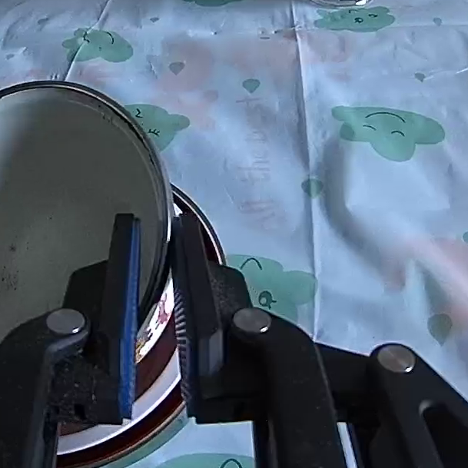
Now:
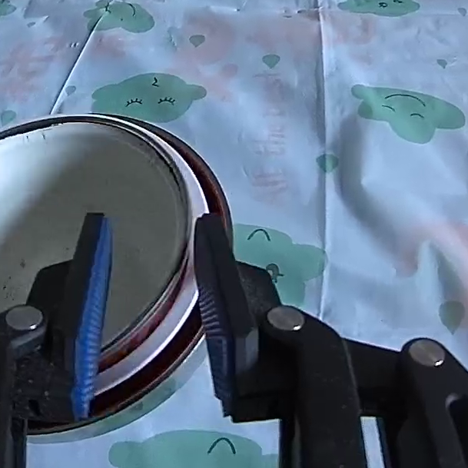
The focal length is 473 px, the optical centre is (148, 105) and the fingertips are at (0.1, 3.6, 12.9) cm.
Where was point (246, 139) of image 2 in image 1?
[231, 167]
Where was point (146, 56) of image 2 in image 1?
[127, 86]
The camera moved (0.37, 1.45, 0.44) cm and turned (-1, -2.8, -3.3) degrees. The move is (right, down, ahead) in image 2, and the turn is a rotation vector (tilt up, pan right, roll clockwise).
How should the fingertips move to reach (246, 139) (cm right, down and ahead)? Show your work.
Same point in image 1: (231, 167)
Lens distortion: small
Without the rotation = (231, 167) rotated by (1, 2.8, 3.3) degrees = (251, 165)
Disparity in y = 165 − 139 = 26 px
Pixels from centre = 165 − 105 = 60 px
Depth = (focal length × move down − pixels from centre × move ahead) ÷ disparity = (473 × 1.45 − 60 × 0.44) ÷ 26 = (685.85 − 26.4) ÷ 26 = 659.45 ÷ 26 = 25.4 cm
Right of the camera = (x − centre x) × depth ÷ focal length = (246 − 148) × 25.4 ÷ 473 = 5.3 cm
Down from the camera = (y − centre y) × depth ÷ focal length = (139 − 105) × 25.4 ÷ 473 = 1.8 cm
From the fingertips = (right, down, depth) − fingertips = (5.3, 1.8, 25.4) − (0.1, 3.6, 12.9) = (5.2, -1.8, 12.5) cm
Between the fingers? no
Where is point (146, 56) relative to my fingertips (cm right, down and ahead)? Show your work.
Same point in image 1: (127, 86)
Lens distortion: small
Without the rotation = (127, 86) rotated by (1, 2.8, 3.3) degrees = (151, 77)
Disparity in y = 77 − 56 = 21 px
Pixels from centre = 77 − 105 = -28 px
Depth = (focal length × move down − pixels from centre × move ahead) ÷ disparity = (473 × 1.45 − (-28) × 0.44) ÷ 21 = (685.85 − (-12.32)) ÷ 21 = 698.17 ÷ 21 = 33.2 cm
Right of the camera = (x − centre x) × depth ÷ focal length = (146 − 148) × 33.2 ÷ 473 = -0.1 cm
Down from the camera = (y − centre y) × depth ÷ focal length = (56 − 105) × 33.2 ÷ 473 = -3.4 cm
From the fingertips = (right, down, depth) − fingertips = (-0.1, -3.4, 33.2) − (0.1, 3.6, 12.9) = (-0.2, -7.0, 20.3) cm
Between the fingers? no
